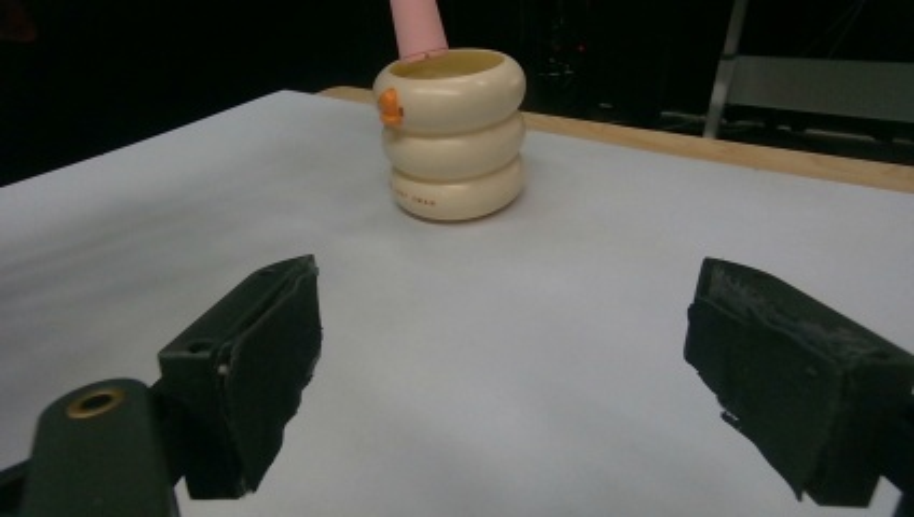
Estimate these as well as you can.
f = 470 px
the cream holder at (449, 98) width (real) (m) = 0.092
